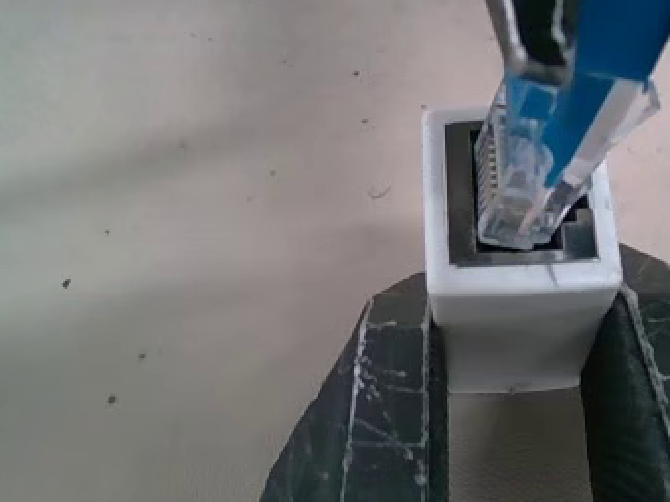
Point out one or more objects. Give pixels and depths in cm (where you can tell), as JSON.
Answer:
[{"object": "white coupler", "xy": [520, 287], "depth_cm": 7.5}, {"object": "clear plug", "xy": [542, 165]}]

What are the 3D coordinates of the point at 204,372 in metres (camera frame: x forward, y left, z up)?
(0.110, 0.018, -0.017)

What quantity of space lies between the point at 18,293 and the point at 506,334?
77 millimetres

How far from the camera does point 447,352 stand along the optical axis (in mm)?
85

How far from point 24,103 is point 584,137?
10.9 cm

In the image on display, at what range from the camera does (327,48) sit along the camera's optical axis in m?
0.13

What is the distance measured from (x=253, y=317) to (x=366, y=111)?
3.9cm

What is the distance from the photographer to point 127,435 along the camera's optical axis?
10.9 centimetres

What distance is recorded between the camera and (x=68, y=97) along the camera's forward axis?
139mm

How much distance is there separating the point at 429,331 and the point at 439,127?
23 mm

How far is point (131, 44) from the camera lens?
0.14 meters

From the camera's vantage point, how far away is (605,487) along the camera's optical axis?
0.08 metres

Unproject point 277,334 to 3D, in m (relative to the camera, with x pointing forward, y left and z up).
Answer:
(0.110, 0.008, -0.012)

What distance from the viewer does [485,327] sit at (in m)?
0.08

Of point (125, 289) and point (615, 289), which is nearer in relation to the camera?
point (615, 289)

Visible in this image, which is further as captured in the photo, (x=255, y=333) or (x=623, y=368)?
(x=255, y=333)

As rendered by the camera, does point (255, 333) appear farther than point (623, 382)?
Yes

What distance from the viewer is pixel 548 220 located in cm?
7.2
